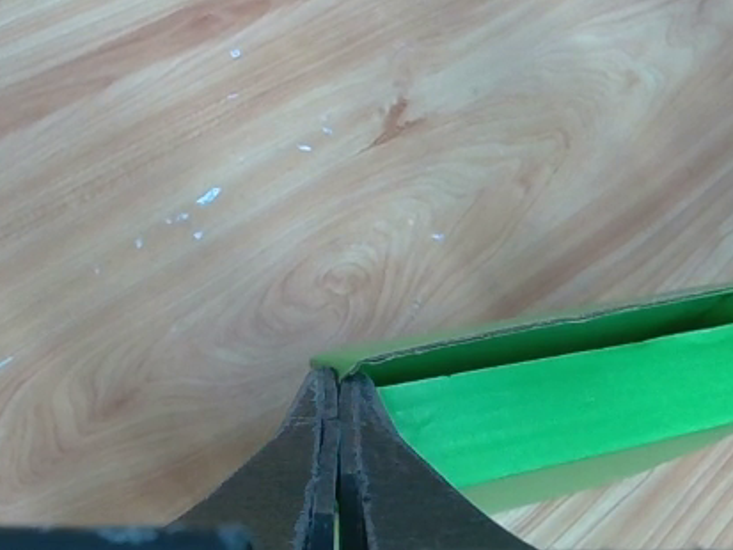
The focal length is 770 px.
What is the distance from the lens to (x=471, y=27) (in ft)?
0.983

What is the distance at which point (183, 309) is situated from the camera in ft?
0.751

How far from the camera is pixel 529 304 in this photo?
0.886ft

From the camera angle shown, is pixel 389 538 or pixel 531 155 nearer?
pixel 389 538

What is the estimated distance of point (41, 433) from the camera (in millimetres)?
205

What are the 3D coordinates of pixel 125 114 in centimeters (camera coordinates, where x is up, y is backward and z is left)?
(5.1, -24.2, 7.6)

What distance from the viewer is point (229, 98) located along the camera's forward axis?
0.839ft

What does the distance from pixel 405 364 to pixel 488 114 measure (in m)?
0.155

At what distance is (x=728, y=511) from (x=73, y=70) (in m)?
0.268

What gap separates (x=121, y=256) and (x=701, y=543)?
217 mm

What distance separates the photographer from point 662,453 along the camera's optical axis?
0.186 metres

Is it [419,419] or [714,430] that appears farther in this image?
[714,430]

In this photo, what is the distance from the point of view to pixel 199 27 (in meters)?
0.260

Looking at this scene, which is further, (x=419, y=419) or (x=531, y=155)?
(x=531, y=155)

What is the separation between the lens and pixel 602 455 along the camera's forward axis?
0.556 ft

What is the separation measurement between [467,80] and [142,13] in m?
0.119

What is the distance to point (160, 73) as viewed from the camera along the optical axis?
0.819 ft

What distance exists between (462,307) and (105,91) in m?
0.135

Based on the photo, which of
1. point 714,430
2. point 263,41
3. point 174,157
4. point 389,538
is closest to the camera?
point 389,538

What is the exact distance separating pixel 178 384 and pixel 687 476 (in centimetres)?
18.0

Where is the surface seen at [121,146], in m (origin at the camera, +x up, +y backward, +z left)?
(0.040, -0.238, 0.076)

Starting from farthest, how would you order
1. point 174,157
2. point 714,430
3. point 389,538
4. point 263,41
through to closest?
point 263,41 → point 174,157 → point 714,430 → point 389,538

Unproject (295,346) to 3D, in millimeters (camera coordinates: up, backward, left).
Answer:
(-22, -237, 22)
